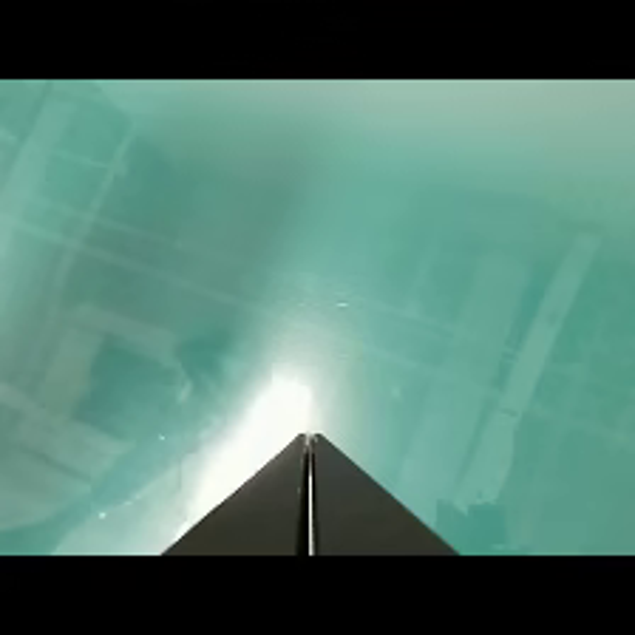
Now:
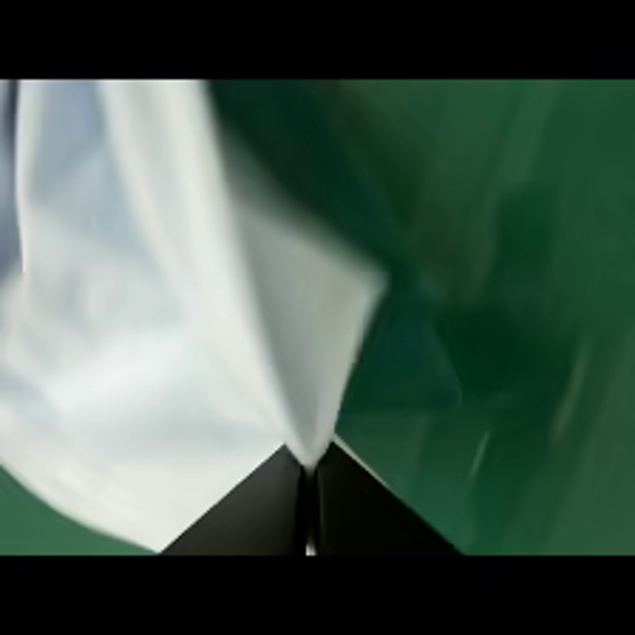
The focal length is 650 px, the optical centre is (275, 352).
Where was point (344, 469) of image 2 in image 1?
on the gripper
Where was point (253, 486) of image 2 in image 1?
on the gripper
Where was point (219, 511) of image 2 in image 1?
on the gripper
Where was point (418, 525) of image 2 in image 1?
on the gripper
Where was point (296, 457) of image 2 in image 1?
on the gripper
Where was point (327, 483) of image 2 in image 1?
on the gripper
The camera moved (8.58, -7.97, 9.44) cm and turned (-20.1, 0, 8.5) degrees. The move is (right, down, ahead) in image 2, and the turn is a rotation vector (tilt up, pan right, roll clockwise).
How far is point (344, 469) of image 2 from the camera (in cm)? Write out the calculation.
Match in image 1: it moves with the camera, so can't triangulate
Depth by eye ≈ 14.0 cm
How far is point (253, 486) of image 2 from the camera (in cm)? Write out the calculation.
Match in image 1: it moves with the camera, so can't triangulate
Depth by eye ≈ 13.2 cm
